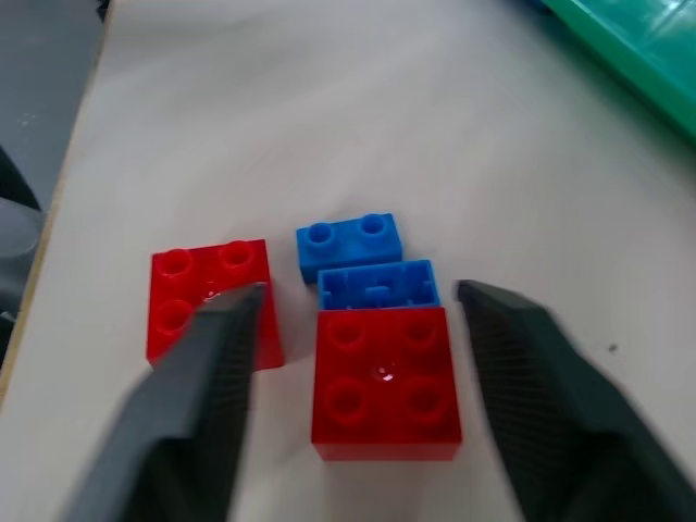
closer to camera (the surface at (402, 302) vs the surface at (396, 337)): surface at (396, 337)
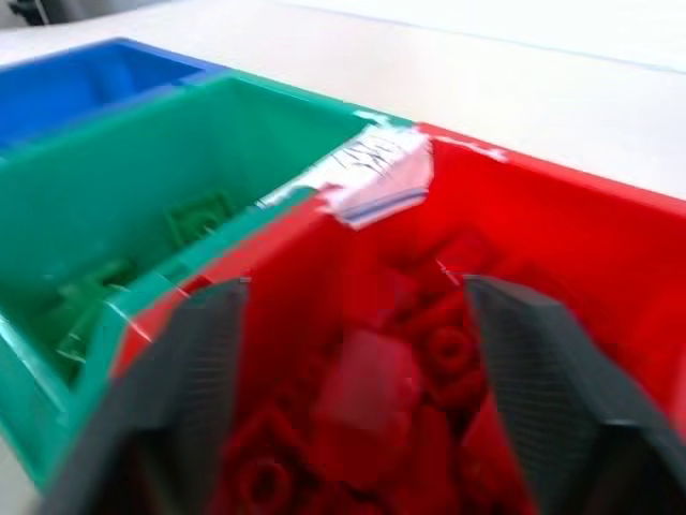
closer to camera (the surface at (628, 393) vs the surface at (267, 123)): surface at (628, 393)
